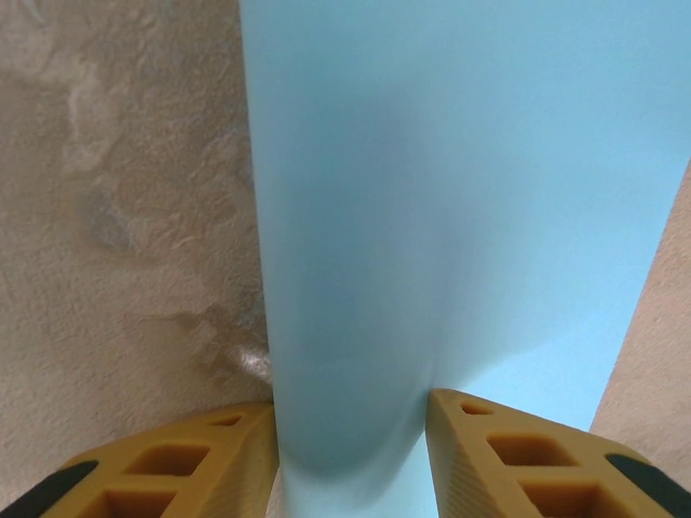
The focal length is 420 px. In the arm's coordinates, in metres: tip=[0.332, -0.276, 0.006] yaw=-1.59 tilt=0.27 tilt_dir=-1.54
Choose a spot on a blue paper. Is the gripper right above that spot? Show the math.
Blue paper: pixel (471, 162)
Going straight down, the gripper lands at: (344, 409)
Offset right in the image ≈ 0.022 m
Offset up in the image ≈ 0.054 m
Image right, in the arm's axes = (cos(yaw), sin(yaw)) = (cos(-1.59), sin(-1.59)) = (-0.019, -1.000)
Image up, in the arm's axes = (-sin(yaw), cos(yaw)) = (1.000, -0.019)
Move = offset right · image right + offset up · image up = 0.022 · (-0.019, -1.000) + 0.054 · (1.000, -0.019) = (0.054, -0.023) m
New position = tip + move = (0.332, -0.276) + (0.054, -0.023) = (0.386, -0.299) m
Length of the move = √(0.054² + (-0.023)²) = 0.059 m
Lined up (within 0.02 m)? 0.059 ≥ 0.02, so no
